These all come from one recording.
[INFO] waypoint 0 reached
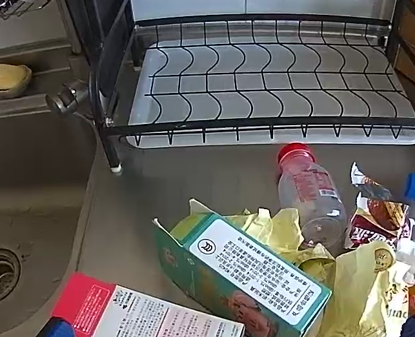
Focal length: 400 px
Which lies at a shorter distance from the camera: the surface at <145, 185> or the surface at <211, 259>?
The surface at <211, 259>.

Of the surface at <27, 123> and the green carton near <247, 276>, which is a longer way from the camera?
The surface at <27, 123>.

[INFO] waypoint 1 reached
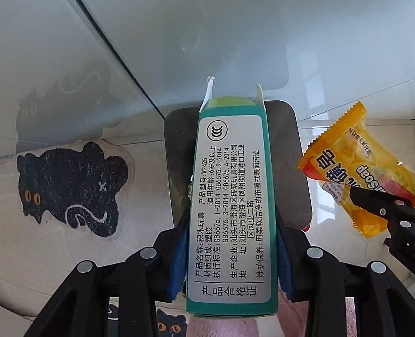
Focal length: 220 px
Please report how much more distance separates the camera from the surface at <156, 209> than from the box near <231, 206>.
0.566 m.

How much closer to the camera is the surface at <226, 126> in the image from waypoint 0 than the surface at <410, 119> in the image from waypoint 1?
0.286 m.

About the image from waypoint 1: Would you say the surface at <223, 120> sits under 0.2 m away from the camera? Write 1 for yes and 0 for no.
1

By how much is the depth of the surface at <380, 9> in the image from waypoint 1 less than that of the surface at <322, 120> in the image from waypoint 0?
0.322 m.

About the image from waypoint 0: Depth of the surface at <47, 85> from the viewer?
0.628 m.

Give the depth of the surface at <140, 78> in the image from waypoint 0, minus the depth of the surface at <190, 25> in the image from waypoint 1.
0.420 m.

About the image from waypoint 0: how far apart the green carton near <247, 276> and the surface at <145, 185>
0.210 m.

